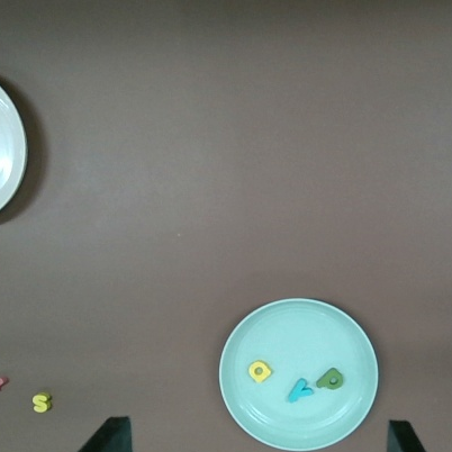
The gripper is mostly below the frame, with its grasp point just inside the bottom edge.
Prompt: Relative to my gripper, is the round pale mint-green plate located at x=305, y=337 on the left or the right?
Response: right

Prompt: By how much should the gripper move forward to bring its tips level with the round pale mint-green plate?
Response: 385 millimeters

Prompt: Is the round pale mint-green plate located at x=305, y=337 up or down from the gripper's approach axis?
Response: down

